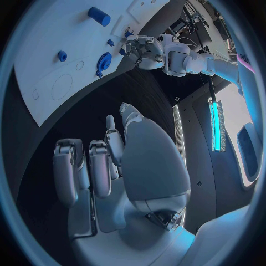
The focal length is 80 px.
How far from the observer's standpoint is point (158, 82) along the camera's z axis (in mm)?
2506

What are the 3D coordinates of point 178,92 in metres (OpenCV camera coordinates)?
(1.775, -1.212, 2.311)

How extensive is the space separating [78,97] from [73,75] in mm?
128

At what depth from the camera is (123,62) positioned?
1.234ft

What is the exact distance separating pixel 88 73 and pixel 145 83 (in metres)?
1.79

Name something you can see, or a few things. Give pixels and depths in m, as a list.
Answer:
- gear [104, 60]: 0.189 m

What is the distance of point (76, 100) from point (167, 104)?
2581 millimetres

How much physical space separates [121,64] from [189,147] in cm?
170.6

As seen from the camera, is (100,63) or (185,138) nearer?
(100,63)

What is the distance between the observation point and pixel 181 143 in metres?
1.53

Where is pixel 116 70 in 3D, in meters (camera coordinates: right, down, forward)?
(-0.090, -0.310, 0.390)

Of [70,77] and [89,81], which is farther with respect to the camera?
[89,81]

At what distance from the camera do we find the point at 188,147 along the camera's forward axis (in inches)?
52.30

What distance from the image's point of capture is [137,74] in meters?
1.52

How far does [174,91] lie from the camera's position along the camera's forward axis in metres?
2.37

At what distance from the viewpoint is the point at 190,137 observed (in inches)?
54.70

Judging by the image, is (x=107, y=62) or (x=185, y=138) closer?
(x=107, y=62)

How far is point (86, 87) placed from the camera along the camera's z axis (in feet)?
0.82
